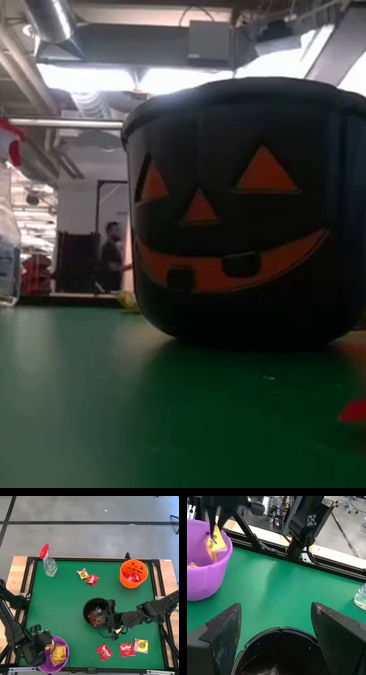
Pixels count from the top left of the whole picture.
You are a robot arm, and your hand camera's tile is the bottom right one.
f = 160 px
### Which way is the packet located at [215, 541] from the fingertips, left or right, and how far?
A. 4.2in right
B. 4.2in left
B.

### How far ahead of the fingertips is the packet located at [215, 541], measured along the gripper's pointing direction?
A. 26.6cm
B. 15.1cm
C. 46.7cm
A.

